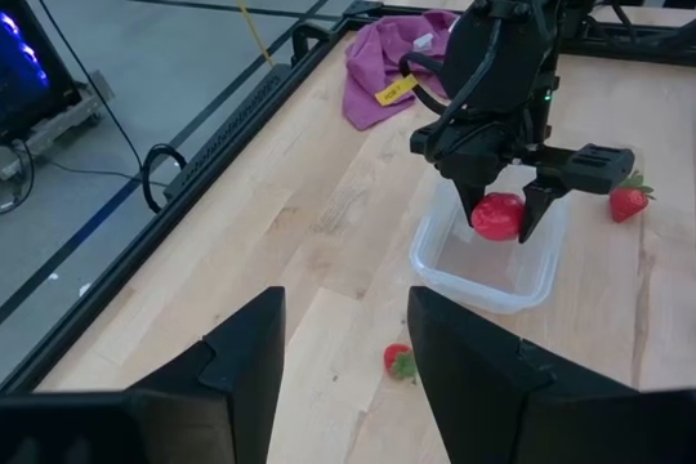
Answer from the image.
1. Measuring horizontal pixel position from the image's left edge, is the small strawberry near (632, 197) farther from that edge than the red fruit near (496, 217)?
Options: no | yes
yes
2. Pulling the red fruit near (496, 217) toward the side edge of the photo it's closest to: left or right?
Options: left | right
right
